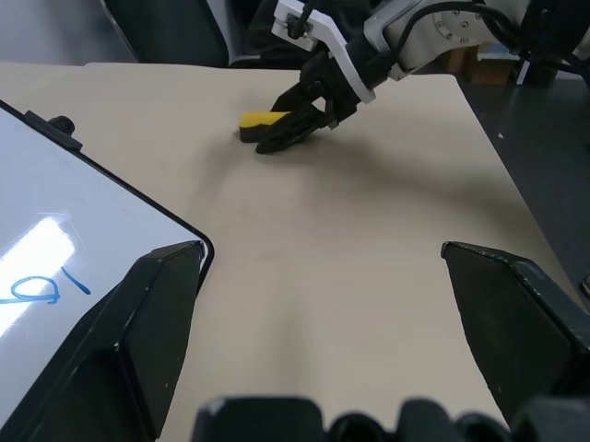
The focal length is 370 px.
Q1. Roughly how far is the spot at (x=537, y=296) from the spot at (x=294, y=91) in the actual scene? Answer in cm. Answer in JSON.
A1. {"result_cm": 33.8}

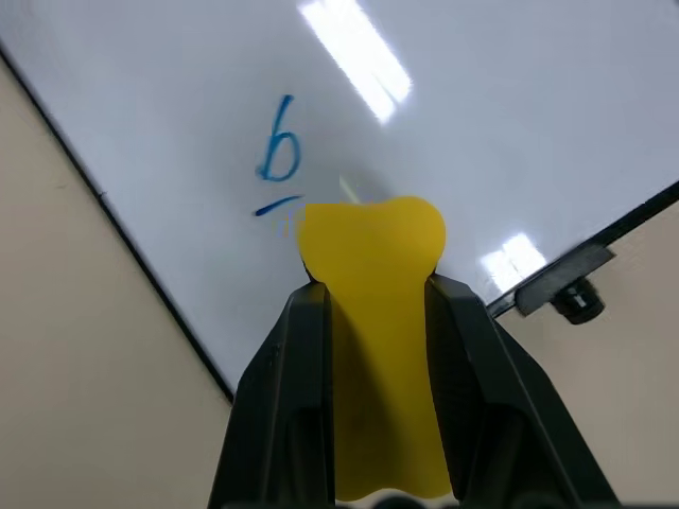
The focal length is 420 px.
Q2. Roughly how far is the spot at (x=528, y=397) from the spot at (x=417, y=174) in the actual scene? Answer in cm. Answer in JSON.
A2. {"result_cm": 11.1}

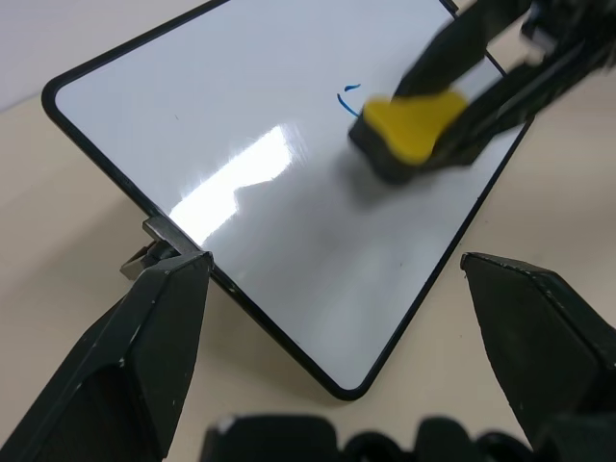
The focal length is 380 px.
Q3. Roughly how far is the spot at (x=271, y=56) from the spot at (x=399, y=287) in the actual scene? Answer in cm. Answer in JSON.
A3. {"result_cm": 14.3}

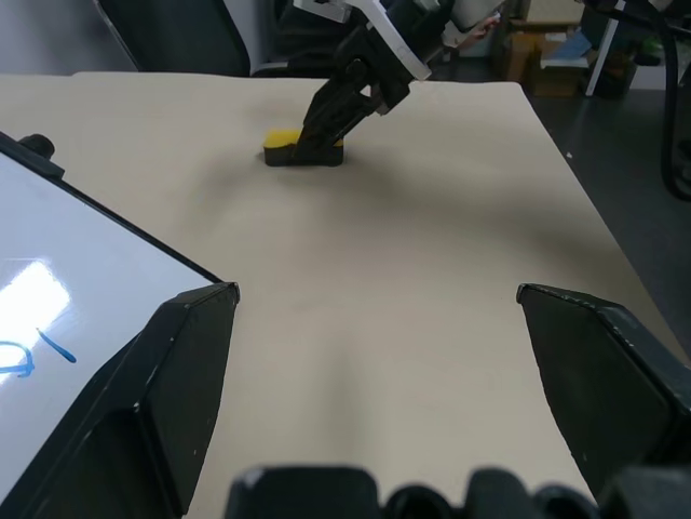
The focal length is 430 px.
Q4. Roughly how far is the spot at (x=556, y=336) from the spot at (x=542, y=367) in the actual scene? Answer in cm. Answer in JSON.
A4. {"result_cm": 1.1}

